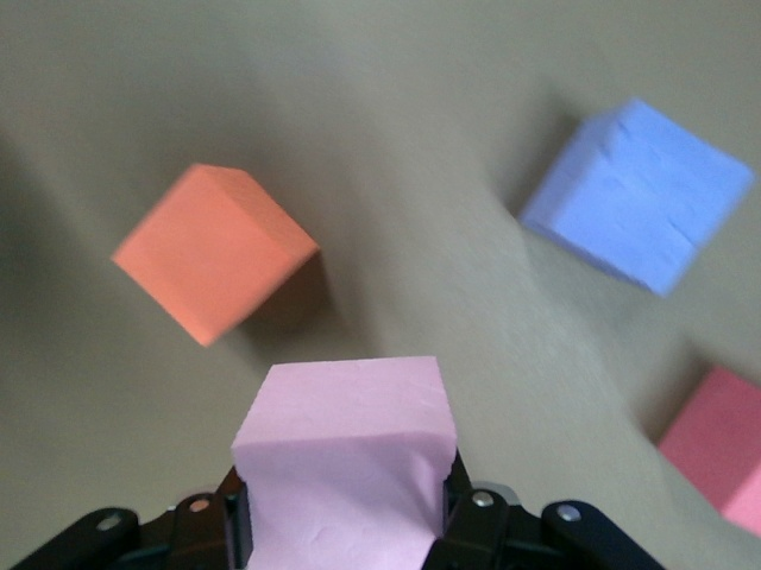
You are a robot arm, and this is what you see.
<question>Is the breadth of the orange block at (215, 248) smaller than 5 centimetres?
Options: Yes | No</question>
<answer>No</answer>
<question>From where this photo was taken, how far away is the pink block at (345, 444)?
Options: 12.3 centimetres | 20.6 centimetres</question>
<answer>12.3 centimetres</answer>
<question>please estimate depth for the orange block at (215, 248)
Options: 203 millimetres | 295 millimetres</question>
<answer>203 millimetres</answer>
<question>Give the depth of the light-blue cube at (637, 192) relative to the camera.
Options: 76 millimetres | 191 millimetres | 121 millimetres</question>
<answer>191 millimetres</answer>
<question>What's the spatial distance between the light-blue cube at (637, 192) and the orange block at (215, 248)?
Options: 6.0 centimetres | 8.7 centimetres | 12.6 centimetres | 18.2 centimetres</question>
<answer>18.2 centimetres</answer>
